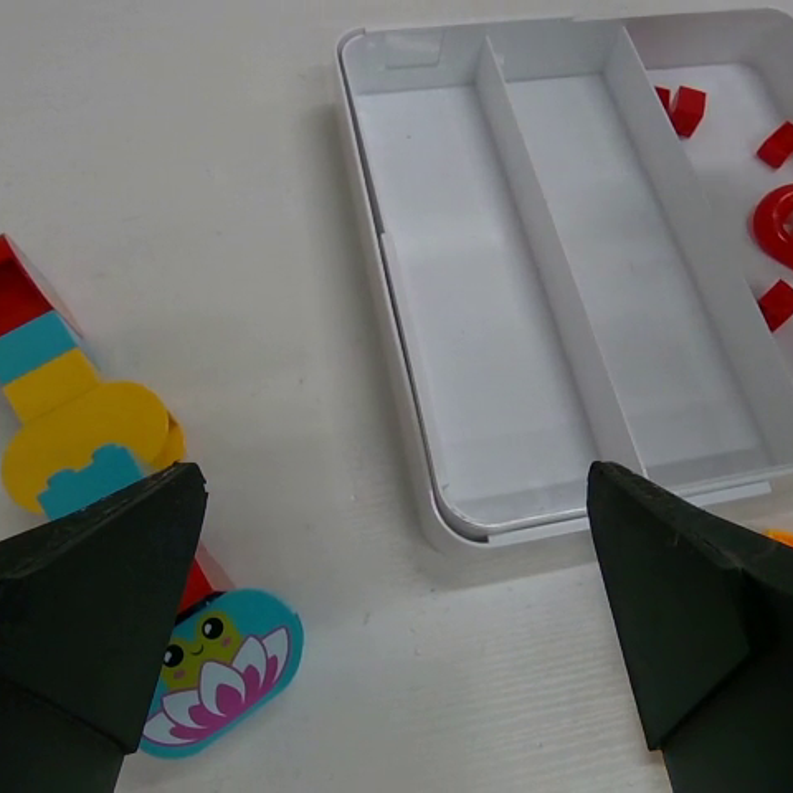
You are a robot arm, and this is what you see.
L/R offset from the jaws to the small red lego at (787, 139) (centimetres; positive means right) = 21.7
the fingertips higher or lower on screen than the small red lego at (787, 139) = lower
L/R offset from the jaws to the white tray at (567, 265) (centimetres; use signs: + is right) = 7.6
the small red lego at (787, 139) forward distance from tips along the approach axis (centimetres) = 26.3
